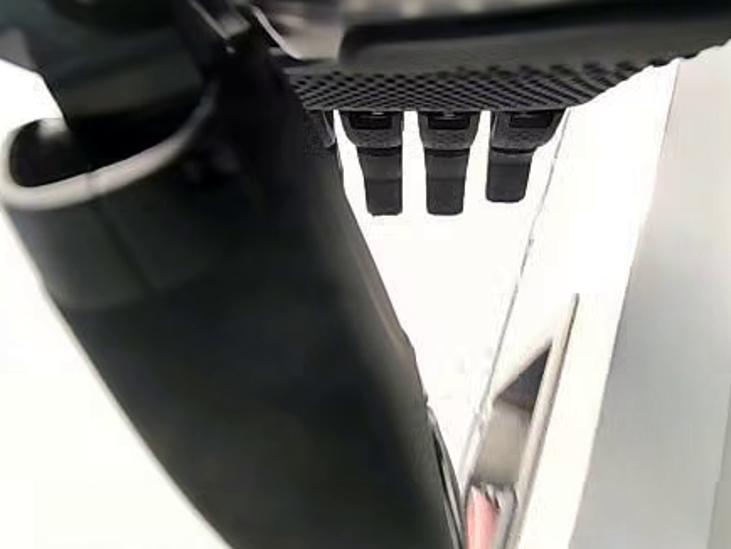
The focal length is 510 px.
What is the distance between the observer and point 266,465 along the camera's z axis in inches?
2.60

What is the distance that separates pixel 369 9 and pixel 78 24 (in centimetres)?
2.8

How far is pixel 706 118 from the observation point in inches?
8.46

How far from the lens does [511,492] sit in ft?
0.874

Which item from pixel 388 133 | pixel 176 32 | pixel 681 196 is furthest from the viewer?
pixel 681 196

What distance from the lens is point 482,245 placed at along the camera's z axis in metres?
0.718

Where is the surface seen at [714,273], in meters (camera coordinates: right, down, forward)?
(0.141, 0.000, 0.193)

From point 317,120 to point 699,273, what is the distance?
0.558 feet

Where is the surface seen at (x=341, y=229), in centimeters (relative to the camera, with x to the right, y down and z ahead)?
(-0.3, -0.6, 6.3)

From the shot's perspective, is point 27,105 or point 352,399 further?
point 27,105

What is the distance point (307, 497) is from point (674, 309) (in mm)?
176

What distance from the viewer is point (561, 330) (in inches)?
10.68

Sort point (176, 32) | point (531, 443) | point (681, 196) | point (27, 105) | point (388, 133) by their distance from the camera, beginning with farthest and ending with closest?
point (27, 105)
point (531, 443)
point (681, 196)
point (388, 133)
point (176, 32)

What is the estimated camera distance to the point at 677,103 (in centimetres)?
21.8

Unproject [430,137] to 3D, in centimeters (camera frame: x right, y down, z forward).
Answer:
(1.8, -3.8, 13.7)

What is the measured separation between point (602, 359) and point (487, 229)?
54.7cm

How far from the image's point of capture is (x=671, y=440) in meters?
0.179

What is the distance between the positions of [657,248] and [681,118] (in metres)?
0.068

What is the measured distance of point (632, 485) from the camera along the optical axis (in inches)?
6.92

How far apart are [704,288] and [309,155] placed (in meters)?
0.194

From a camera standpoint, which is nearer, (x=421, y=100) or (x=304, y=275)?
(x=304, y=275)

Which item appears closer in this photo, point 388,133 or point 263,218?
point 263,218

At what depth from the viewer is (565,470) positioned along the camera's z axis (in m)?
0.202
